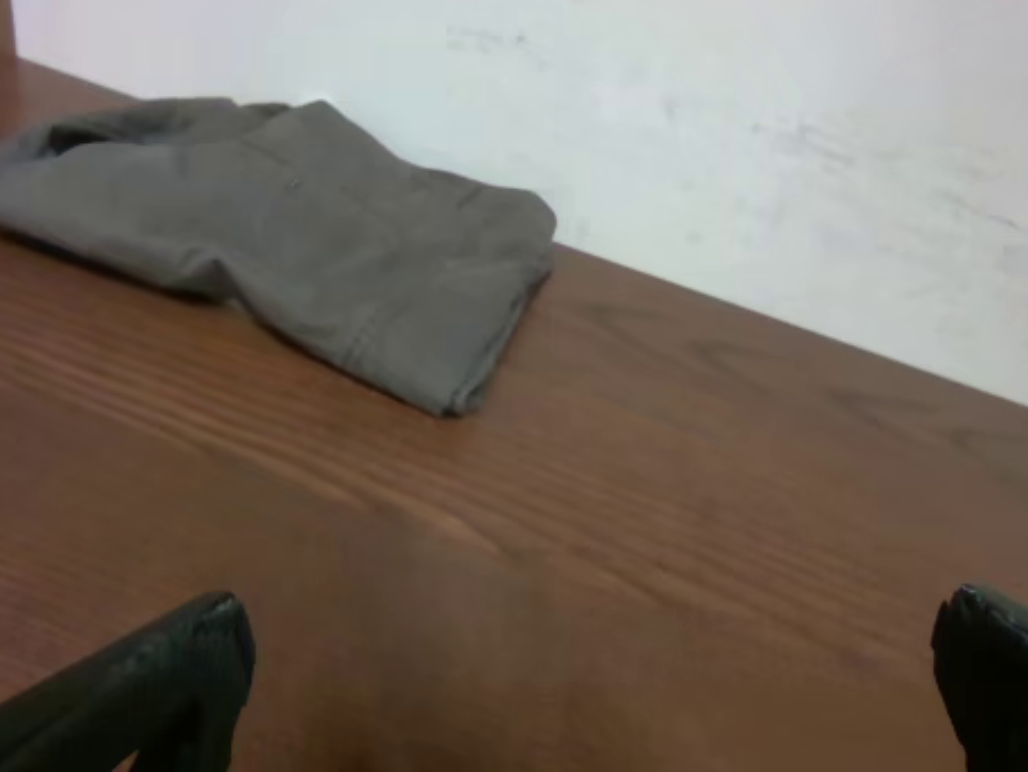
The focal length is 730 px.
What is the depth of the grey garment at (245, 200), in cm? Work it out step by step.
Physical size: about 30.8 cm
Edge pixels: (60, 120), (517, 318)
Apparent size = sqrt((517 - 60)^2 + (318 - 120)^2) = 498 px
Distance = focal length * physical size / apparent size = 730 * 30.8 / 498 = 45.1 cm
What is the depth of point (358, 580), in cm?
28.5
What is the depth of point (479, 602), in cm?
29.4
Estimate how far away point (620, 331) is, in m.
0.52
